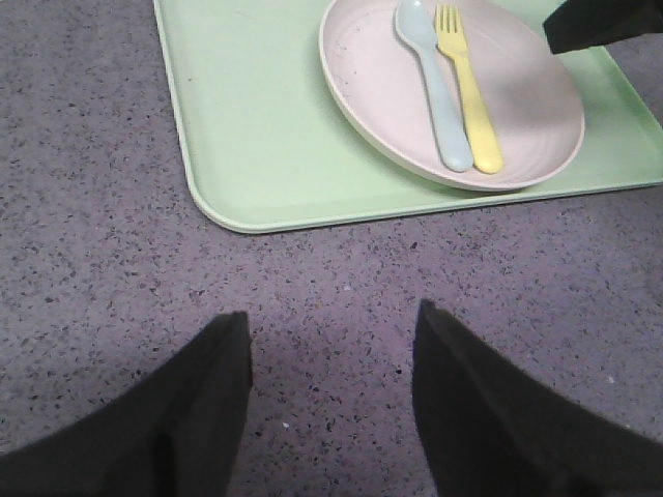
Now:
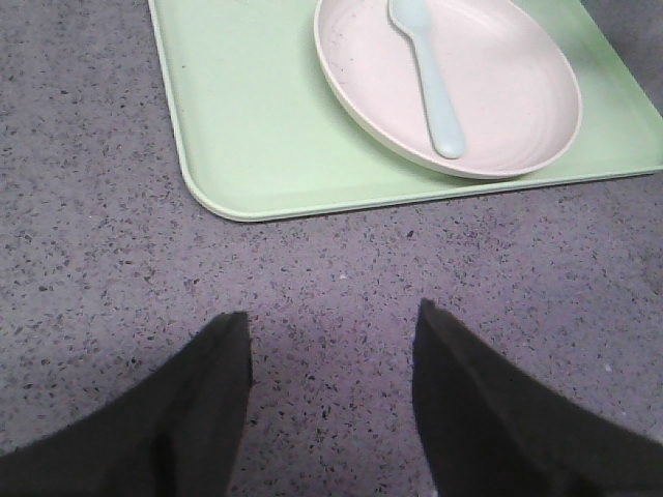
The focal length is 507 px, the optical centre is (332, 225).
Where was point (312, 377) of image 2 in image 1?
[316, 389]
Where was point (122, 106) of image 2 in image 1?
[129, 118]
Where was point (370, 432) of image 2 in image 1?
[374, 444]
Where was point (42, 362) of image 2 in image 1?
[48, 374]
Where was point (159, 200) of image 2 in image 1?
[164, 212]
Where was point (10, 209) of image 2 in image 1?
[18, 221]
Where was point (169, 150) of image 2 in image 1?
[175, 162]
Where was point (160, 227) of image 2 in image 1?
[165, 238]
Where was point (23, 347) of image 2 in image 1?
[29, 358]
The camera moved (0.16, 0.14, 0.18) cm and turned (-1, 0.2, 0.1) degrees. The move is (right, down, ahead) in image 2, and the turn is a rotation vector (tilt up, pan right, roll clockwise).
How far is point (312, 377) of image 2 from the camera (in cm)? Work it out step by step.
Match in image 1: (316, 389)
Lens distortion: small
Without the rotation = (316, 389) rotated by (1, -0.2, -0.1) degrees = (315, 379)
Parallax in x = 315 − 312 = 3 px, too small to triangulate
Depth ≈ 24.8 cm
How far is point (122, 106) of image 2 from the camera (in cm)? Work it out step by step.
Match in image 1: (129, 118)
Lens distortion: small
Without the rotation = (129, 118) rotated by (1, -0.2, -0.1) degrees = (126, 109)
Parallax in x = 126 − 122 = 4 px, too small to triangulate
Depth ≈ 29.5 cm
